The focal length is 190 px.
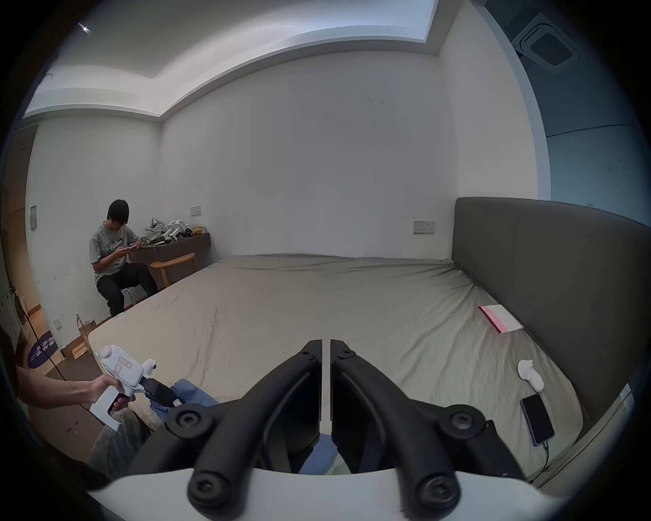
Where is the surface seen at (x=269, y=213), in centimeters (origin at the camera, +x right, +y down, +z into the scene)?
(-47.9, -40.0, 155.9)

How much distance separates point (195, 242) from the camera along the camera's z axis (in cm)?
157.6

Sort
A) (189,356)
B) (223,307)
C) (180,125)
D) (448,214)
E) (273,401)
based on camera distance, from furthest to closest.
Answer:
(180,125)
(448,214)
(223,307)
(189,356)
(273,401)

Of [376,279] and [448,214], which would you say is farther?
[448,214]

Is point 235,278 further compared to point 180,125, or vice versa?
point 180,125

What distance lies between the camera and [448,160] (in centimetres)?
111.9

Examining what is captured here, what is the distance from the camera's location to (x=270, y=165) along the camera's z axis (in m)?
1.431

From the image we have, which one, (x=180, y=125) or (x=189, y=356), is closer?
(x=189, y=356)

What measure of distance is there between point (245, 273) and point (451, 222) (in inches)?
61.38

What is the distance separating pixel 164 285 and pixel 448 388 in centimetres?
184.2

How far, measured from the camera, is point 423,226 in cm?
131.9

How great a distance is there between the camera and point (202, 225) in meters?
1.749

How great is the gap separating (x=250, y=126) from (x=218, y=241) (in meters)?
1.153

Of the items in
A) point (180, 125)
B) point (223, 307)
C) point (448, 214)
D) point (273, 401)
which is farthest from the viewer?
point (180, 125)

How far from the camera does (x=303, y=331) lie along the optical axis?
2.186 feet

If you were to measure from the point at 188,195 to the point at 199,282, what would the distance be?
48.44 inches

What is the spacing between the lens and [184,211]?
1761mm

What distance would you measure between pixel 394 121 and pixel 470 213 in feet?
2.780

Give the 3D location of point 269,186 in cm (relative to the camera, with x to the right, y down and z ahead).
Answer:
(-46.5, -62.4, 148.6)

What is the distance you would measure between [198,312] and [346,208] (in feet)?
3.886

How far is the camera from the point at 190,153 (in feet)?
5.058

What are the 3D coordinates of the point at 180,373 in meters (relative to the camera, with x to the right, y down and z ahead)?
(-0.448, 0.347, 0.416)

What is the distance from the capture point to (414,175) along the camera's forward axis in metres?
1.221
